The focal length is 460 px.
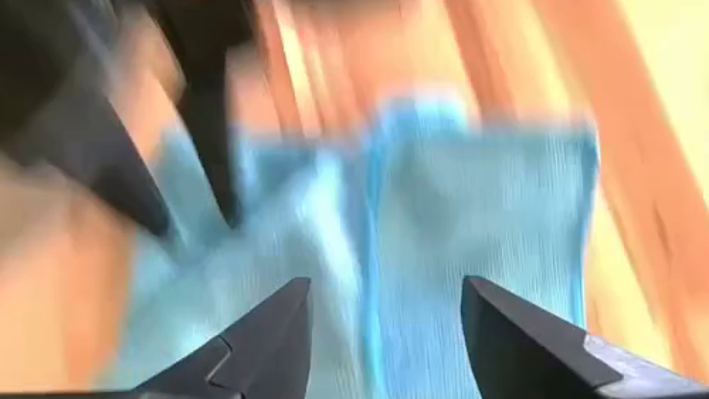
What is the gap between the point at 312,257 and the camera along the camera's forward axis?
216 millimetres

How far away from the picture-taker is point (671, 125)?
0.228 m

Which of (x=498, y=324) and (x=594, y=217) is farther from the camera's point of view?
(x=594, y=217)

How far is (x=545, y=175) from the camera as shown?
224 millimetres

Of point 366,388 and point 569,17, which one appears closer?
point 366,388

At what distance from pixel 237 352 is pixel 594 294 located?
19.0 centimetres

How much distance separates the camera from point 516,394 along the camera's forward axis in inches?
3.08

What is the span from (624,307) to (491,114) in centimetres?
10.9

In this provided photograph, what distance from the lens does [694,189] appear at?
219 mm

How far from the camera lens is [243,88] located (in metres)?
0.244

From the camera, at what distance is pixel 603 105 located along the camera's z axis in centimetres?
23.2

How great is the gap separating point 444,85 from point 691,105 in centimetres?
12.1

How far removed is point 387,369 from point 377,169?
9.4cm

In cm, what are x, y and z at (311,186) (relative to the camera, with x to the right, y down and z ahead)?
(-2.1, -0.6, 22.7)

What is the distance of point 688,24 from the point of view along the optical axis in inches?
9.54

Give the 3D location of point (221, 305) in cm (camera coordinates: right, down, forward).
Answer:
(-6.2, 5.0, 21.3)

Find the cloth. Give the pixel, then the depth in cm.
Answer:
(454,230), 21.9 cm
